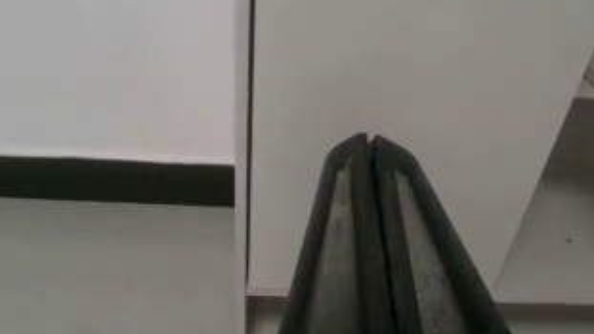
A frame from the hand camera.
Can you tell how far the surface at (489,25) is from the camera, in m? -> 0.41 metres
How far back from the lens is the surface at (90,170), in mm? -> 828 millimetres
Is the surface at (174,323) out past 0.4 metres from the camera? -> Yes
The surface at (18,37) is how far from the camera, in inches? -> 28 inches
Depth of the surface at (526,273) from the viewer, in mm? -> 645 millimetres
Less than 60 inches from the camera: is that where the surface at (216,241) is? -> Yes
